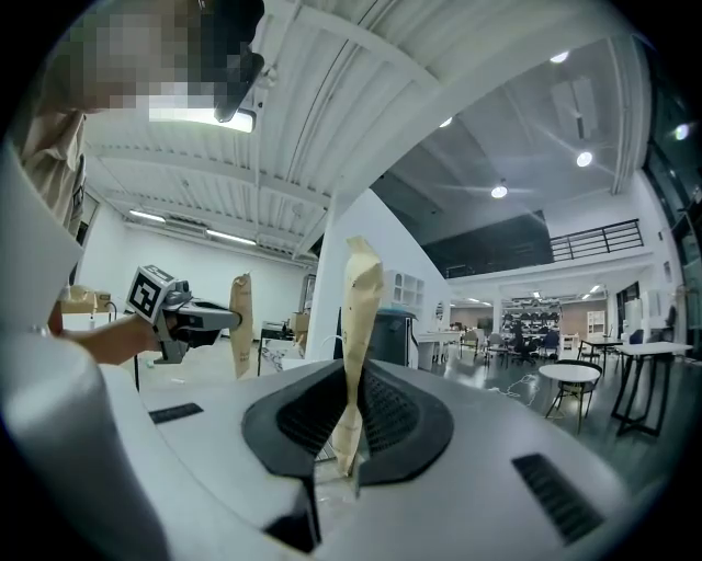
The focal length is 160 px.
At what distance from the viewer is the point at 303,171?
184.5 cm

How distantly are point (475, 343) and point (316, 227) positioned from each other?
16.662 ft

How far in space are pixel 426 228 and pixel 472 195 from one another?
8.954 ft

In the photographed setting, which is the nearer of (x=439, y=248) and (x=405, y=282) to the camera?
(x=405, y=282)

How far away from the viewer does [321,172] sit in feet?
6.096

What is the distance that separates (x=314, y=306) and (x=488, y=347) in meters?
4.368

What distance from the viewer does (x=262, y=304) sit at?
14.425ft

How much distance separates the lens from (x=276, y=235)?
347.3cm

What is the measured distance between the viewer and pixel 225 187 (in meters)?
2.122

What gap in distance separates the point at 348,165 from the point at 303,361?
2147 millimetres

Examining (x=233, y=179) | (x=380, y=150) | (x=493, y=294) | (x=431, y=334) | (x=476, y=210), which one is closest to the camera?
(x=380, y=150)

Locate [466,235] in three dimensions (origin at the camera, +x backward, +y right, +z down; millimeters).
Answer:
(-6436, 5019, -1927)

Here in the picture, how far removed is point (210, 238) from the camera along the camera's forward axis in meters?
3.666

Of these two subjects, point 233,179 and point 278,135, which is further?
point 233,179

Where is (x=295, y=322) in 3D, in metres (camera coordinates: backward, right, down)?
(-2.603, -0.965, 0.737)

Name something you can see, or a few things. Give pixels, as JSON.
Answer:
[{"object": "crumpled tan paper wrapper", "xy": [359, 290]}]

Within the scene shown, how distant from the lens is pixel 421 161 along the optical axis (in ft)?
16.088

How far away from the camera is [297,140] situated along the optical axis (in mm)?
1400
